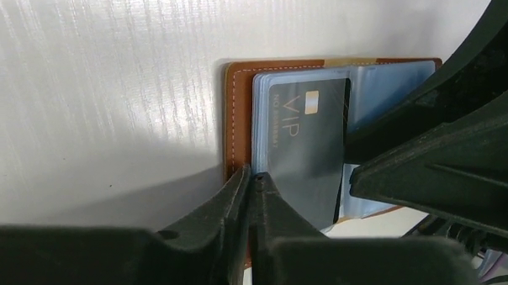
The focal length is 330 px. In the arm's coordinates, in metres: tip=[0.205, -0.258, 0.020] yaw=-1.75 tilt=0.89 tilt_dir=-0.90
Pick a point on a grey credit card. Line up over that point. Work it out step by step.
Grey credit card: at (304, 144)
Going straight down, the gripper lands at: (250, 180)
Offset right in the image ≈ 0.031 m
Offset up in the image ≈ 0.012 m
Image right, in the arm's axes = (cos(yaw), sin(yaw)) = (cos(-1.75), sin(-1.75)) = (-0.178, -0.984)
Image up, in the arm's axes = (-sin(yaw), cos(yaw)) = (0.984, -0.178)
Move = offset right × image right + offset up × image up = 0.031 × (-0.178, -0.984) + 0.012 × (0.984, -0.178) = (0.006, -0.033) m
New position = tip + move = (0.205, -0.258) + (0.006, -0.033) = (0.211, -0.291) m
Length of the move = √(0.006² + (-0.033)²) = 0.034 m
Lined up already (within 0.02 m)? 0.034 ≥ 0.02, so no
